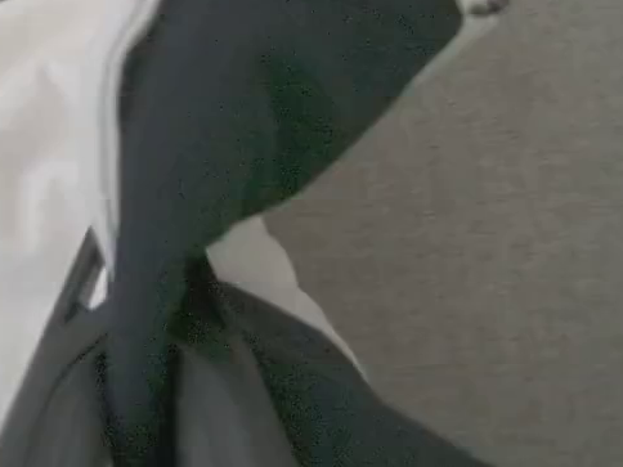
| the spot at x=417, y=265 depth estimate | 182 mm |
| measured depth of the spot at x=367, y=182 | 187 mm |
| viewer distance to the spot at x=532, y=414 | 176 mm |
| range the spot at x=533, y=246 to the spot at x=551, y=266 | 6 mm |
